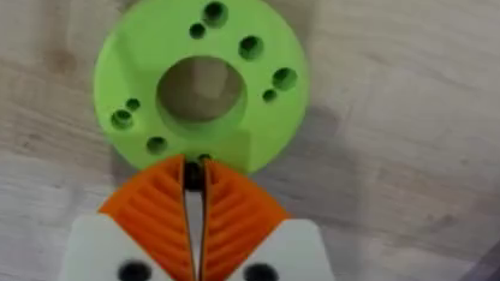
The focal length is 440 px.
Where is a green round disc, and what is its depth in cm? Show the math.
Location: (202, 18)
Opposite edges: (95, 72), (307, 79)
Apparent size = √((307 - 95)² + (79 - 72)²) = 212 px
Real size ≈ 9.1 cm
Distance from the camera = focal length · real size / apparent size = 440 · 9.1 / 212 = 18.9 cm
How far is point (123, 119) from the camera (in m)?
0.205
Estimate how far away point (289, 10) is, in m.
0.185
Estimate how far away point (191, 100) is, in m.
0.203
